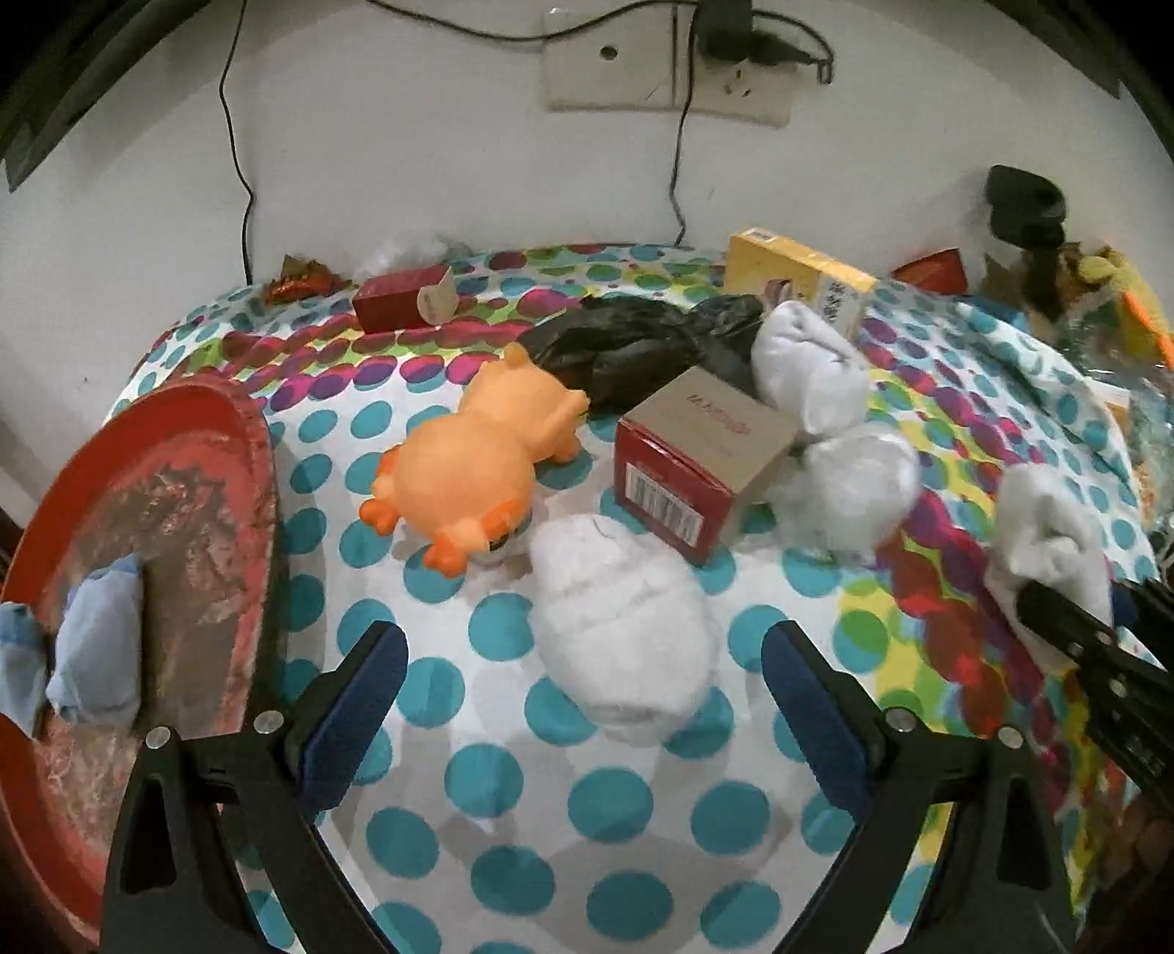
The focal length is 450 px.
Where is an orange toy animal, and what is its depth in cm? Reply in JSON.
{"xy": [478, 454], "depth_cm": 13.7}
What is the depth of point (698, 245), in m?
0.309
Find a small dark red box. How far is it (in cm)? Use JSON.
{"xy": [404, 296], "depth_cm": 23.5}
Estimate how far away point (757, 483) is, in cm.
12.8
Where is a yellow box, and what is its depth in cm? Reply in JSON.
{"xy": [800, 278], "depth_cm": 20.6}
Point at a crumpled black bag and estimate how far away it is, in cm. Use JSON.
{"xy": [632, 344], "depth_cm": 17.6}
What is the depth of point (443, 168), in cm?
25.4
